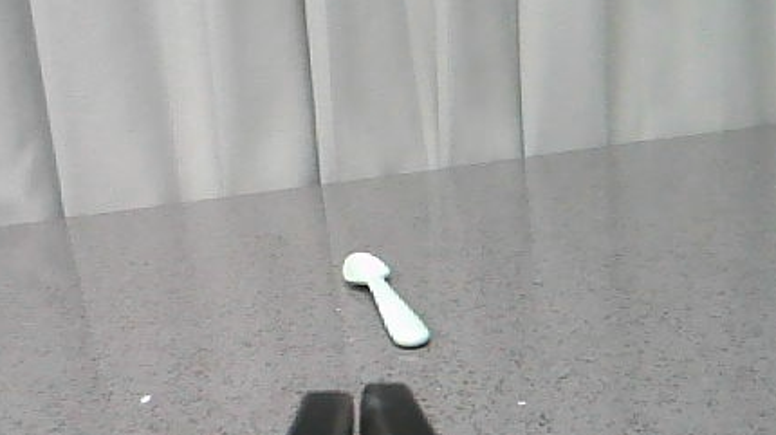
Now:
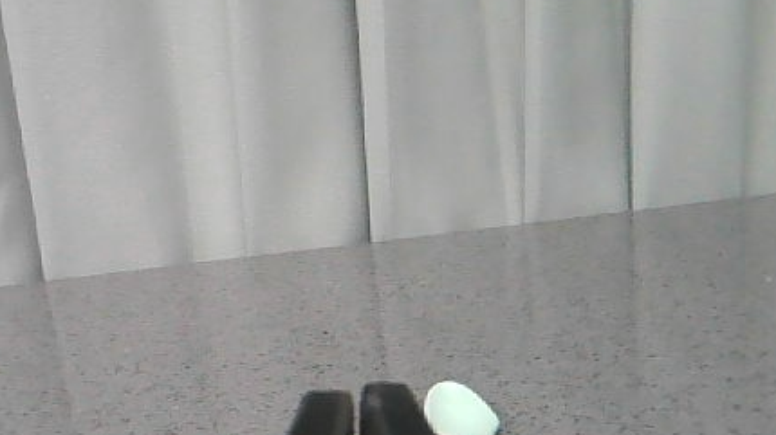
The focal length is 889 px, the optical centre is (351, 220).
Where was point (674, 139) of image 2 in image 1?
[554, 101]
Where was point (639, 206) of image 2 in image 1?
[529, 153]
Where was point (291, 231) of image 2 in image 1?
[258, 177]
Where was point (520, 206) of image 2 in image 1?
[437, 155]
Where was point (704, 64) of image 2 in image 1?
[575, 42]
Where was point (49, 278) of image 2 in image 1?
[68, 216]
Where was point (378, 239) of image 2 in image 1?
[326, 181]
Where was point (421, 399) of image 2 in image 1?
[344, 268]
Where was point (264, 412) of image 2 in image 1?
[237, 280]
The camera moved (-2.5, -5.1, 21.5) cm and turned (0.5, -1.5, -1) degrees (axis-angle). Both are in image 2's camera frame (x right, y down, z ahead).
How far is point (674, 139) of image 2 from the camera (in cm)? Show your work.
In image 1: (554, 101)
Lens distortion: small
Corrected for the turn = (554, 101) rotated by (-0.5, 1.5, 1) degrees = (580, 112)
Shift in x = 580 - 674 = -94 px
Pixels from centre = 580 - 351 = 229 px
Depth = (focal length * move right - pixels from centre * move ahead) / shift = (889 * (-2.5) - 229 * 21.5) / (-94) = (-2222.5 - 4923.5) / (-94) = -7146 / (-94) = 76.0 cm
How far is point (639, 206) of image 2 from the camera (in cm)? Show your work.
In image 1: (529, 153)
Lens distortion: small
Corrected for the turn = (529, 153) rotated by (-0.5, 1.5, 1) degrees = (554, 164)
Shift in x = 554 - 639 = -85 px
Pixels from centre = 554 - 351 = 203 px
Depth = (focal length * move right - pixels from centre * move ahead) / shift = (889 * (-2.5) - 203 * 21.5) / (-85) = (-2222.5 - 4364.5) / (-85) = -6587 / (-85) = 77.5 cm
